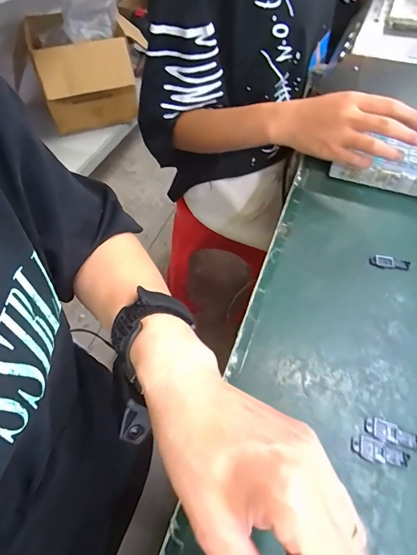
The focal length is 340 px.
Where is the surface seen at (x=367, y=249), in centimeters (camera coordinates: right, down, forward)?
(17.6, -3.4, 38.6)

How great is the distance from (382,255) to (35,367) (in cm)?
34.6

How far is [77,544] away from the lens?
14.33 inches

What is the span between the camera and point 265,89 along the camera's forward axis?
0.51 m

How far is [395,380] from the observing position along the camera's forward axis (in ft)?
1.03

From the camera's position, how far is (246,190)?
0.63 metres

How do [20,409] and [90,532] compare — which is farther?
[90,532]

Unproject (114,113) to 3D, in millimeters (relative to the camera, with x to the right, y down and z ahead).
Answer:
(-366, -643, 1260)

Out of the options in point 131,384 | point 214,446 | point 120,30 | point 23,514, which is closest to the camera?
point 214,446

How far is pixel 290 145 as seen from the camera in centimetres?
42.3

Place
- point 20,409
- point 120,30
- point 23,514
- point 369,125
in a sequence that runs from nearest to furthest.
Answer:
point 20,409
point 23,514
point 369,125
point 120,30

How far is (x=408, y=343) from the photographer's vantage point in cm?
33.1

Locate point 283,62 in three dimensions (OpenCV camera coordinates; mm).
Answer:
(112, -326, 484)

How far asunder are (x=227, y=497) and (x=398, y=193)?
1.332 feet

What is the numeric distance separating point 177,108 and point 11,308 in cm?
40.6

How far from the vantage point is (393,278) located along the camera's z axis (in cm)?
37.1

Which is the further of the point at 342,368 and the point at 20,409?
the point at 342,368

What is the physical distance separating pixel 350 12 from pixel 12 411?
84.2 cm

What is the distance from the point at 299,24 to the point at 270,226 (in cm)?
32.4

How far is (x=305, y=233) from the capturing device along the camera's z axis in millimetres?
403

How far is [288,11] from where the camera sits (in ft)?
1.42

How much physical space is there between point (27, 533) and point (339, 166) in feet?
1.63

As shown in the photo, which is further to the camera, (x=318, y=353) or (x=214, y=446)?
(x=318, y=353)
